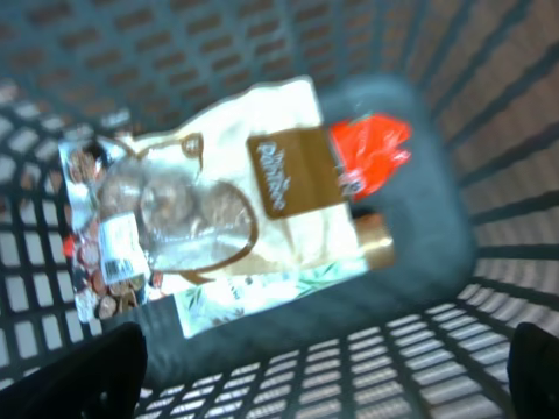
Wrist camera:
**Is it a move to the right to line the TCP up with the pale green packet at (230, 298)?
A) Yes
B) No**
B

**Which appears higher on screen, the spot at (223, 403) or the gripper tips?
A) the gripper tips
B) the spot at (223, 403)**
A

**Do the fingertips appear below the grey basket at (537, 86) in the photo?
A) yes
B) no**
A

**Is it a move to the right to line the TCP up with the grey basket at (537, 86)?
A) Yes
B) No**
A

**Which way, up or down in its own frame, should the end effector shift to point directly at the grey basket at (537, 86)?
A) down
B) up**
B

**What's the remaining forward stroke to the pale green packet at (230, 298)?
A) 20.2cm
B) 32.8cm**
A

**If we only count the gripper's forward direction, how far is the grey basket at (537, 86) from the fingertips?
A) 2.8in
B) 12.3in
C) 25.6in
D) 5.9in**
D

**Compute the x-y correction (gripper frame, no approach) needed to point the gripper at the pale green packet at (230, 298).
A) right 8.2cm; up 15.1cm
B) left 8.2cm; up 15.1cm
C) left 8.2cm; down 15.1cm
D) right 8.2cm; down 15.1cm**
C

